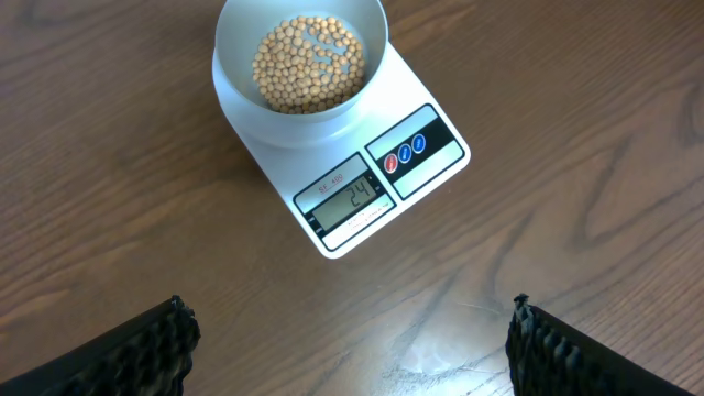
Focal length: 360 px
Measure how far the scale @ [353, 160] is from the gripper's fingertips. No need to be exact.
21 cm
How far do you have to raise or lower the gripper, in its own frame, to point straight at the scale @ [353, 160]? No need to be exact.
3 cm down
